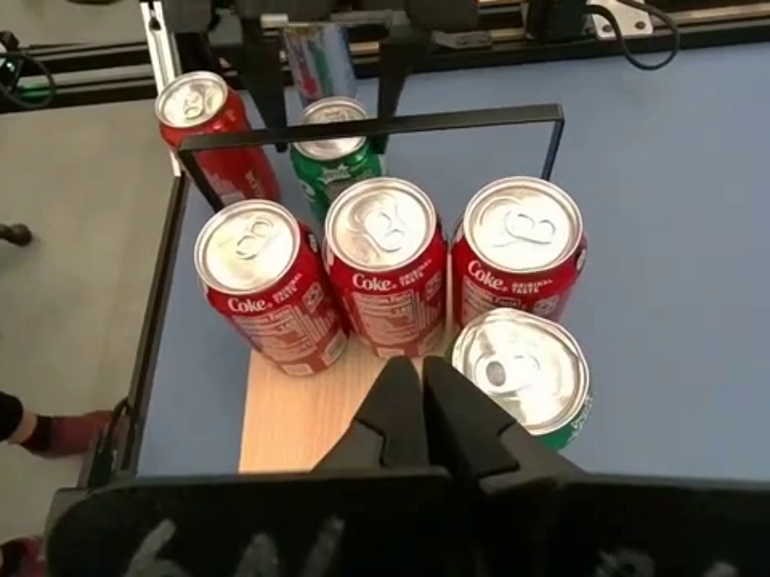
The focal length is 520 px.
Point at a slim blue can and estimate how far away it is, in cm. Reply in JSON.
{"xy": [318, 48], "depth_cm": 39.8}
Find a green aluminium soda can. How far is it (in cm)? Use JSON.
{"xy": [336, 162], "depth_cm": 33.7}
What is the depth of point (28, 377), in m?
1.332
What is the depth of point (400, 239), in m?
0.252
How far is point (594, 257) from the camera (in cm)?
41.2
